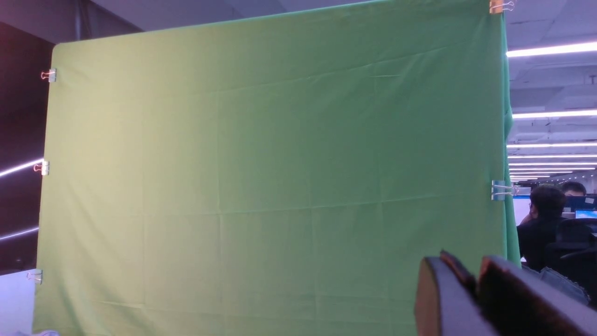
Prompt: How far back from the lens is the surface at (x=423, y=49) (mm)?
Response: 770 mm

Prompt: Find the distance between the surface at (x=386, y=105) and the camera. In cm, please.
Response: 78.0 cm

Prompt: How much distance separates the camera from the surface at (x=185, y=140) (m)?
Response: 0.914 m

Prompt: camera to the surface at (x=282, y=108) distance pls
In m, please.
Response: 0.848 m

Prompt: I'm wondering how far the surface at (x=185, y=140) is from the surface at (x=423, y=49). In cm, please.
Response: 51.8 cm

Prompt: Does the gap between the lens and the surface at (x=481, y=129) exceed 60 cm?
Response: yes

